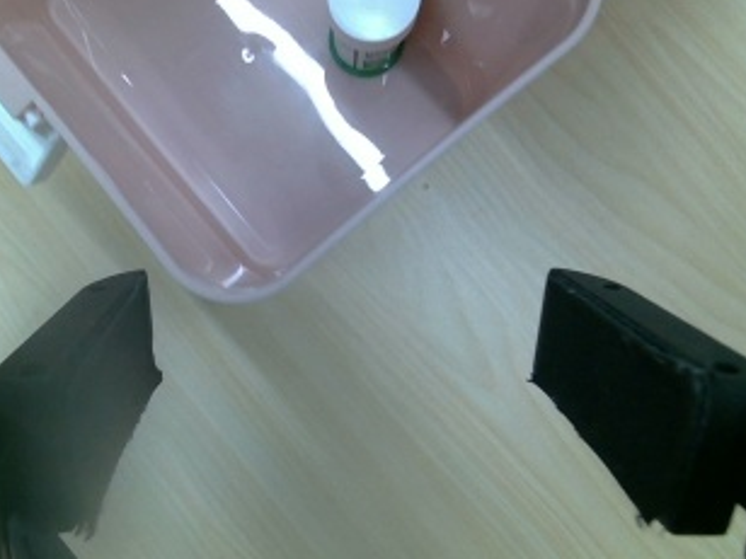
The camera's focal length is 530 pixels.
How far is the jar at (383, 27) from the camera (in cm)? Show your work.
Real size ≈ 3.5 cm
Edge pixels: (330, 27), (412, 27)
Size in the image = 412 − 330 = 82 px
Distance from the camera = focal length × real size / size in the image = 530 × 3.5 / 82 = 22.6 cm
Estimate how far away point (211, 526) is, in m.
0.29
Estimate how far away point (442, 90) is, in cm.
27.6
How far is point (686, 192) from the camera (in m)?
0.27
